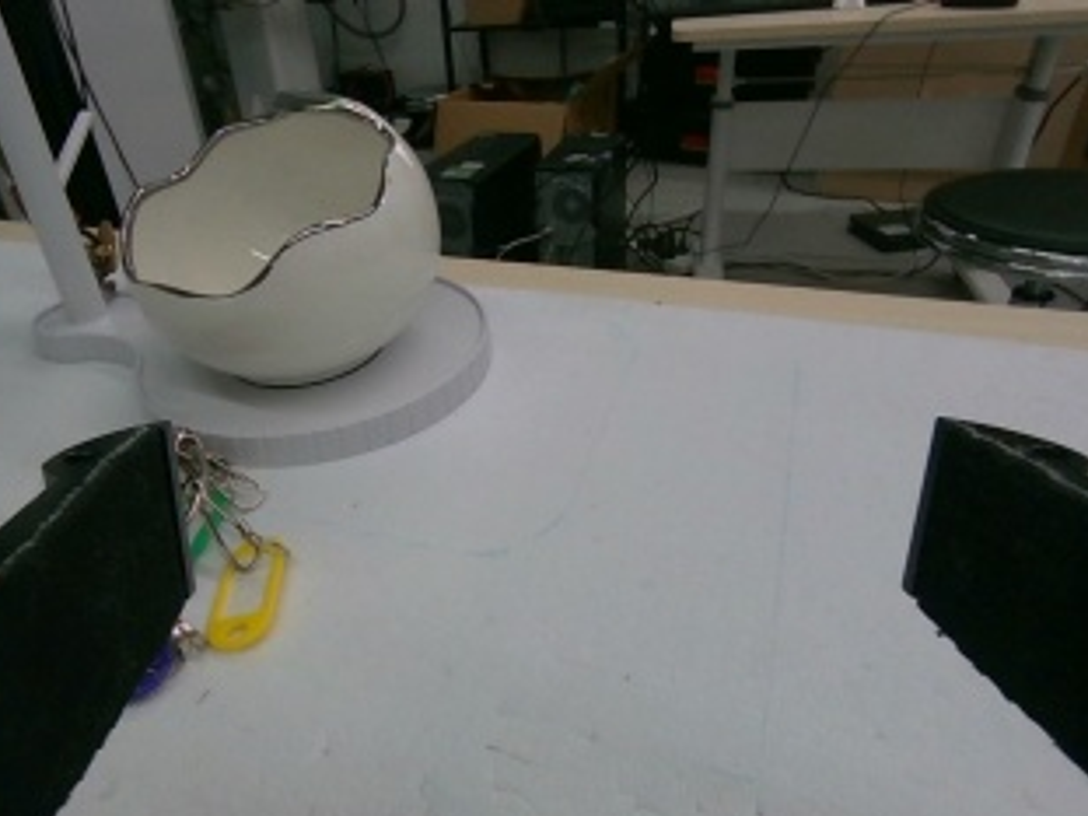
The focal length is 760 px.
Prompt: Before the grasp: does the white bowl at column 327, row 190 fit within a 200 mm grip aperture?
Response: Yes

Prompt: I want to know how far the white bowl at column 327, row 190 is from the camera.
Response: 354 mm

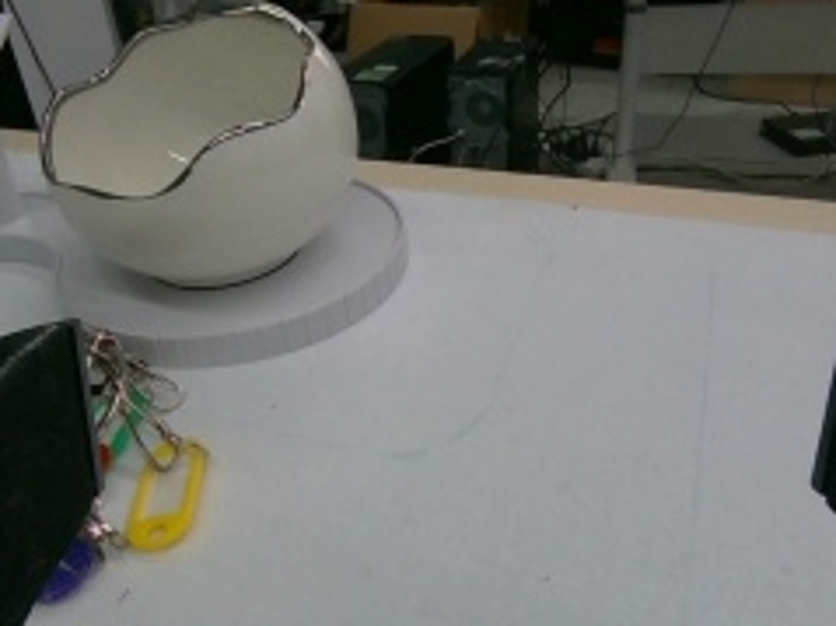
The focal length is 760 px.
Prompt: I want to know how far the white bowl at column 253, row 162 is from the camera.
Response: 282 mm

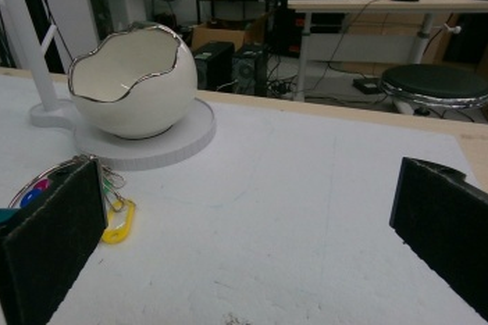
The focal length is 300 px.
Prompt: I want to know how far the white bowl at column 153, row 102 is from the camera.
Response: 285 mm

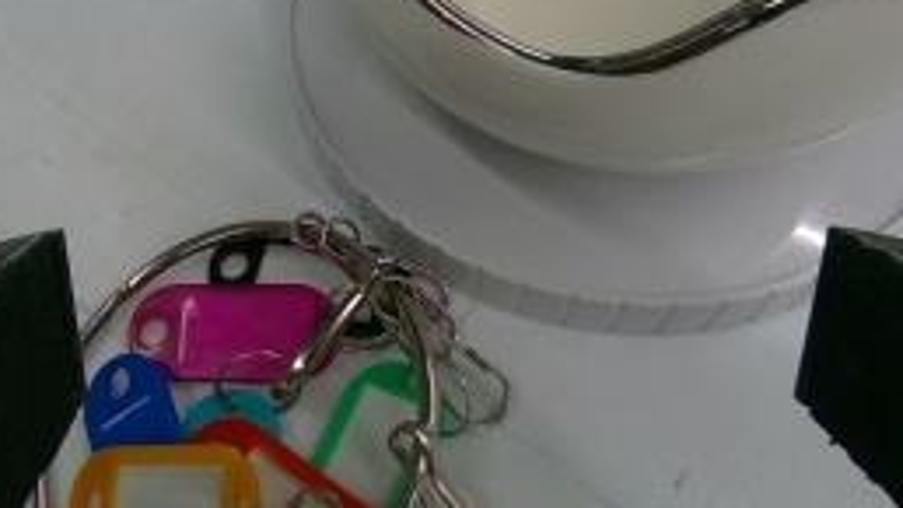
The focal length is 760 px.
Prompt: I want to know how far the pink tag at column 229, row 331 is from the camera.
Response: 166 mm

